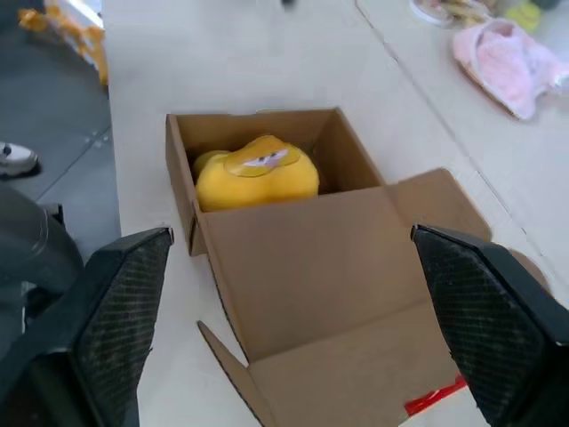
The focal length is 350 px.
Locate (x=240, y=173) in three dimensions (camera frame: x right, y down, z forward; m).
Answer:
(-0.027, -0.025, 0.242)

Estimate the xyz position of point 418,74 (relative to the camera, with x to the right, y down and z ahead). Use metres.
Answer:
(0.205, -0.202, 0.515)

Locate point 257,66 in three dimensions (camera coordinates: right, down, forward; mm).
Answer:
(-27, -173, 418)

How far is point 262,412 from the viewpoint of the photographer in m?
0.16

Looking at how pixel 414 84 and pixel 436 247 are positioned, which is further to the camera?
pixel 414 84

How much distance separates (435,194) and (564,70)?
1.775 ft

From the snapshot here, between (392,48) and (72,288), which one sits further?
(392,48)

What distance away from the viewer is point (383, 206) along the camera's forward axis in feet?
0.85

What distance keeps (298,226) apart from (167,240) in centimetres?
13.4

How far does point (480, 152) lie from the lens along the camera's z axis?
44.2 centimetres

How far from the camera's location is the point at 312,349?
177mm

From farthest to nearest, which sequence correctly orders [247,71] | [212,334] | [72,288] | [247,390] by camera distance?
1. [247,71]
2. [212,334]
3. [247,390]
4. [72,288]

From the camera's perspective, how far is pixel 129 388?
2.83 inches

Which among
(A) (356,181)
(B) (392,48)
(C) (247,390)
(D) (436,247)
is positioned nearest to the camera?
(D) (436,247)

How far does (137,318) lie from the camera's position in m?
0.08

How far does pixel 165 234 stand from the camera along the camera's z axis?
0.10 metres

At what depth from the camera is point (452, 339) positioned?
3.27 inches

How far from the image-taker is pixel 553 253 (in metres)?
0.37

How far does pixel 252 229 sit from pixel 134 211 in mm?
109

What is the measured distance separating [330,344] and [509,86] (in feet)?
1.77

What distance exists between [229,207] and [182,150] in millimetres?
50

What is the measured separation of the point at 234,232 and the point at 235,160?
61mm

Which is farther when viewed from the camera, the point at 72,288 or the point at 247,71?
the point at 247,71
